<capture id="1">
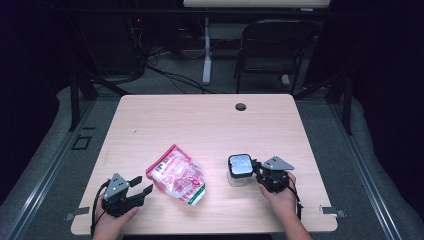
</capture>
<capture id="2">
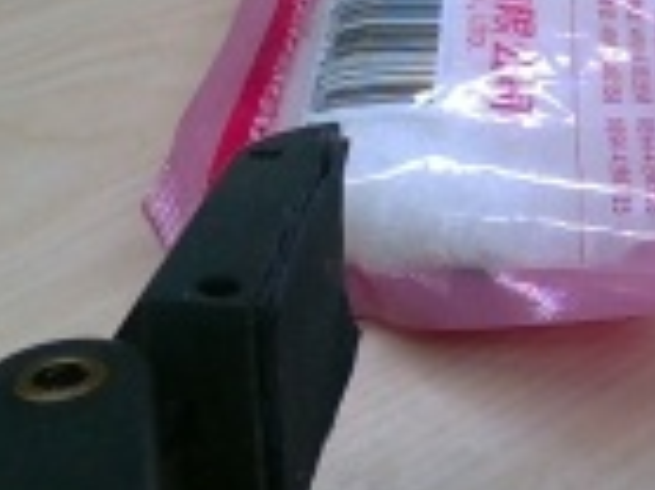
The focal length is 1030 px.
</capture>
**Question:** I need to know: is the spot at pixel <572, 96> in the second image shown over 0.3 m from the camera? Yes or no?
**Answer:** No

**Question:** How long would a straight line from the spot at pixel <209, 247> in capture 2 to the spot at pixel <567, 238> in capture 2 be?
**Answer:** Approximately 0.084 m

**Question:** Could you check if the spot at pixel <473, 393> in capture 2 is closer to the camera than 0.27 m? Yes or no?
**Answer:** Yes

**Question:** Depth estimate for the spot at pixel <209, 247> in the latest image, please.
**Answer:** Approximately 0.087 m

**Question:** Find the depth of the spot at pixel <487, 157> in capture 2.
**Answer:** Approximately 0.166 m

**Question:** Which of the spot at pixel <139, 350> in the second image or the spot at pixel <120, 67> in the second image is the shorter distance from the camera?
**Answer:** The spot at pixel <139, 350> in the second image

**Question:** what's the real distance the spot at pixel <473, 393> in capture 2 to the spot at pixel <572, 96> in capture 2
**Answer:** Approximately 0.053 m

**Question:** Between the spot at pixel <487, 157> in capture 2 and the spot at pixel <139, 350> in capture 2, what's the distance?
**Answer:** Approximately 0.098 m

